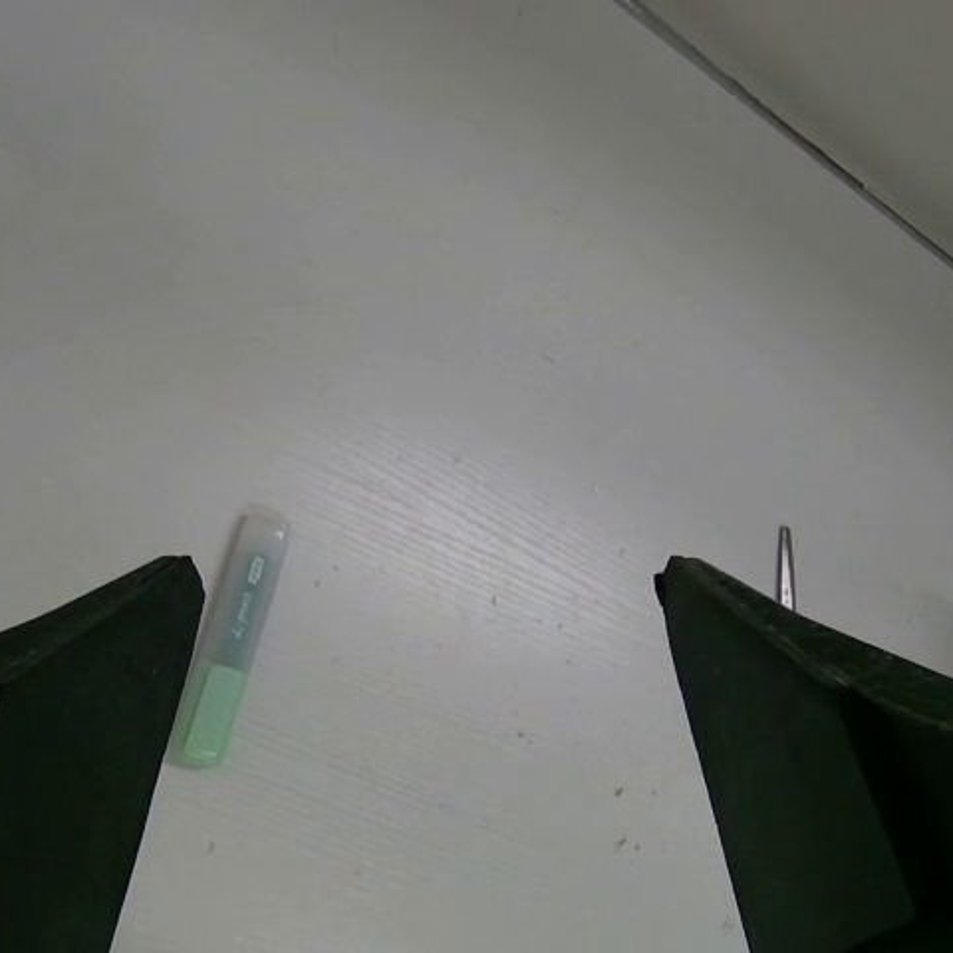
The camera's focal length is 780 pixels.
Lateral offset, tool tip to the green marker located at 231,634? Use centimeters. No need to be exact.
10 cm to the left
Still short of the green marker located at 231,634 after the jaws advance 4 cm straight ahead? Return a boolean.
true
